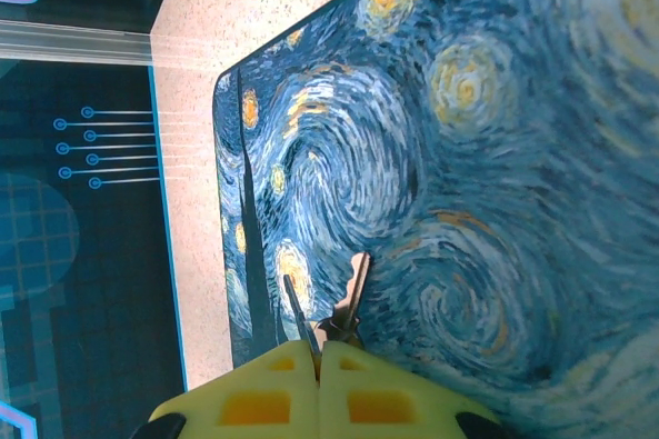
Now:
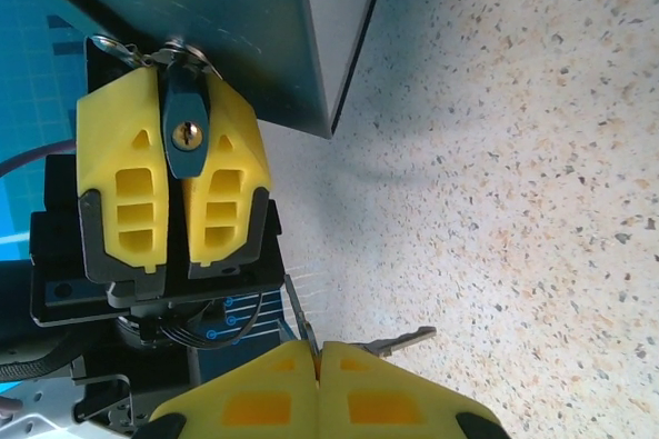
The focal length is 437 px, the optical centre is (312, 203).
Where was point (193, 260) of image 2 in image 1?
out of view
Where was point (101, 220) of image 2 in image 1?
out of view
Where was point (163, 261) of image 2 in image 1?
out of view
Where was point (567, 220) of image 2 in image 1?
out of view
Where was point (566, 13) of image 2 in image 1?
out of view
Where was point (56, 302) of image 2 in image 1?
out of view
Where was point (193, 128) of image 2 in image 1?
out of view
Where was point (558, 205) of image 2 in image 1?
out of view
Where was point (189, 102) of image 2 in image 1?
out of view
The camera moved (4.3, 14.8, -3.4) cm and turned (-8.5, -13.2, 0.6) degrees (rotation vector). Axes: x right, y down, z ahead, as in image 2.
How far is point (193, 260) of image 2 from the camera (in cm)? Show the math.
Same point in image 1: out of view, so can't triangulate
Estimated depth: about 15.3 cm
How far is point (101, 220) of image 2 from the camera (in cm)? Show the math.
Same point in image 1: out of view, so can't triangulate
Estimated depth: about 13.0 cm
